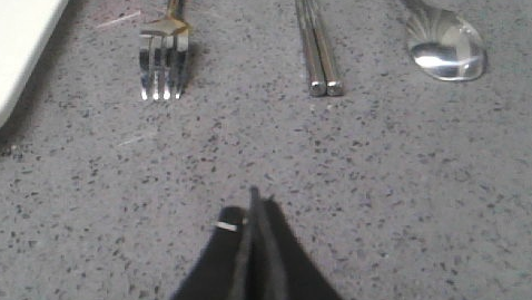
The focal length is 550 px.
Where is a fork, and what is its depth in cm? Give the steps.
Position in the image: (169, 31)
Edges: (143, 23), (188, 24)
Apparent size = sqrt((188 - 143)**2 + (24 - 23)**2) = 45 px
Real size ~ 2.2 cm
Distance from the camera = focal length * real size / apparent size = 550 * 2.2 / 45 = 26.9 cm
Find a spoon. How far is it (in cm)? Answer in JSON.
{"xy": [424, 9], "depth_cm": 30.4}
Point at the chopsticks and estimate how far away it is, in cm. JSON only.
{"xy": [313, 26], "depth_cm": 28.5}
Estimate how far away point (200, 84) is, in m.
0.250
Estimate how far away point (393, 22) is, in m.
0.296
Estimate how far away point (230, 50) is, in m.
0.274
